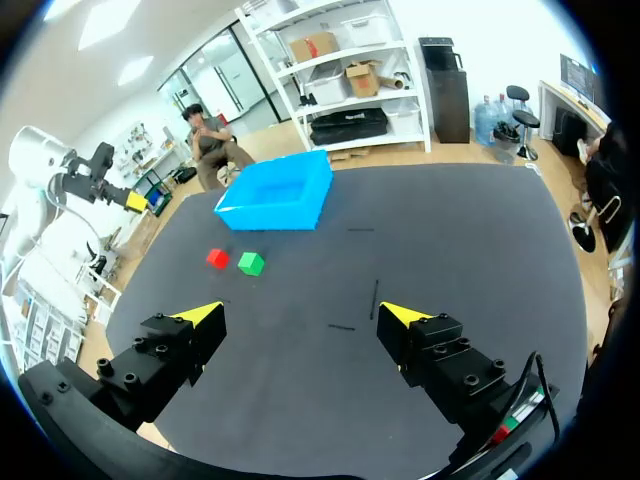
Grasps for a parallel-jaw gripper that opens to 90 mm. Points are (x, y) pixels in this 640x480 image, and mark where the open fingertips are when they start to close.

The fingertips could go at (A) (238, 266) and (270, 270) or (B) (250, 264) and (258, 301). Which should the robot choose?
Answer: A

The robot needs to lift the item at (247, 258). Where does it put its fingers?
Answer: [[251, 251], [258, 284]]

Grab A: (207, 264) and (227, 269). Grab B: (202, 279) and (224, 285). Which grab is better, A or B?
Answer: A

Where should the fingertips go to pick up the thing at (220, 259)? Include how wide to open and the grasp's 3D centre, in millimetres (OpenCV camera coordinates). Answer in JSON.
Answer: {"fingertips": [[211, 276], [230, 247]], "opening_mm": 77, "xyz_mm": [-185, 60, 418]}

